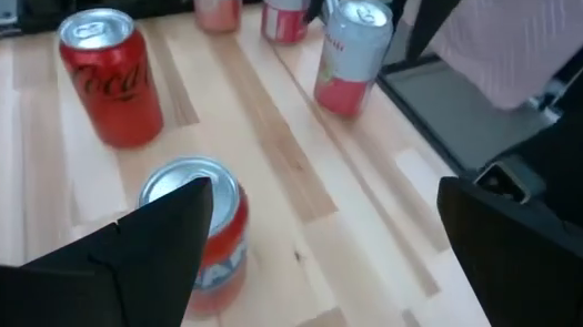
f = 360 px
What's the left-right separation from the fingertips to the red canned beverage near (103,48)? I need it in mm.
left 160mm
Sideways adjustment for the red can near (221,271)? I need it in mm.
left 54mm
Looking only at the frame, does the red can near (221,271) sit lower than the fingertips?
yes
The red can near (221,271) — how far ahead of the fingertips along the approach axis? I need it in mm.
79mm
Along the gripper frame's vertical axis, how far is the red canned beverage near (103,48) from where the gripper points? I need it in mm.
up 21mm
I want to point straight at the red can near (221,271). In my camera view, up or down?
down
